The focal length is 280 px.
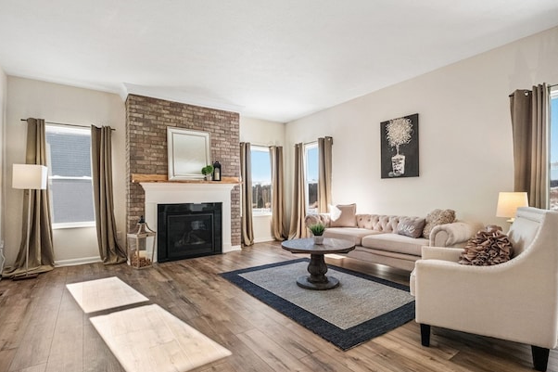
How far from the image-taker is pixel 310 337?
88.8 inches

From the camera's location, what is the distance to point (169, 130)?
5196mm

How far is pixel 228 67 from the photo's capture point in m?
4.08

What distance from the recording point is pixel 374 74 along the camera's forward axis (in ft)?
14.5

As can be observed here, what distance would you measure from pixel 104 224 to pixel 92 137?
1456 millimetres

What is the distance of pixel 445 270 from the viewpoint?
1.98 meters

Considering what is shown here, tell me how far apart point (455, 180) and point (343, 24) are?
263 centimetres

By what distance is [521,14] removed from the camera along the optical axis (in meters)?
2.92

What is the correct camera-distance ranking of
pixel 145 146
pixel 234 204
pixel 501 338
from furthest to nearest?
pixel 234 204
pixel 145 146
pixel 501 338

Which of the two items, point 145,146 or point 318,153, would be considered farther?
point 318,153

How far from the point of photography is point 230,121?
5965 millimetres

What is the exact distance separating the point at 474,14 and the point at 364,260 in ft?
10.5

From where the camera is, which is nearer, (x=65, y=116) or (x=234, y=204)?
(x=65, y=116)

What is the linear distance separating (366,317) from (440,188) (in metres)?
2.57

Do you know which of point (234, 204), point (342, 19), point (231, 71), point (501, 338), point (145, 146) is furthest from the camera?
point (234, 204)

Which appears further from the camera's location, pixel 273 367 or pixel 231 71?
pixel 231 71

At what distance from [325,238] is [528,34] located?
3.42m

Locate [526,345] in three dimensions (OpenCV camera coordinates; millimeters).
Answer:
(1842, 1183, 2069)

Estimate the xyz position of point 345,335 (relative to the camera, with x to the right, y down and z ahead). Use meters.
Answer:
(0.53, 1.19, 2.25)

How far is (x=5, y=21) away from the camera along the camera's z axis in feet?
9.89

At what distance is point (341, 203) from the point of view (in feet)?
19.0

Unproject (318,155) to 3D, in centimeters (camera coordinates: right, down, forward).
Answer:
(86, -66, 617)

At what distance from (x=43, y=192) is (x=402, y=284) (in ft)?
17.4
